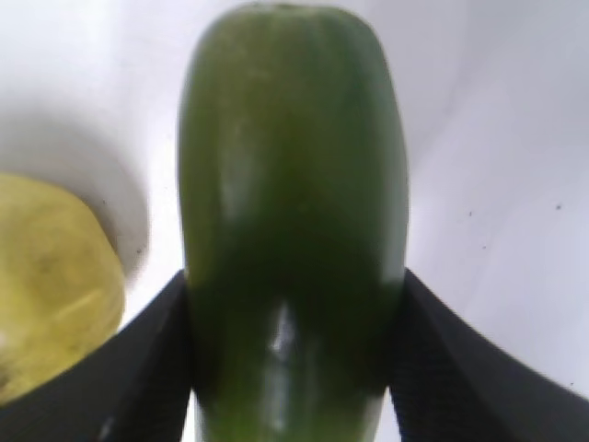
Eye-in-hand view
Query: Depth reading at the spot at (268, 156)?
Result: about 8.0 cm
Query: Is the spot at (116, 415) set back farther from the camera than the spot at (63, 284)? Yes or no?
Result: no
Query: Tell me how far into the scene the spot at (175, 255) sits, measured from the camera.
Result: about 16.0 cm
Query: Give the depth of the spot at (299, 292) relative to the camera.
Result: about 8.8 cm
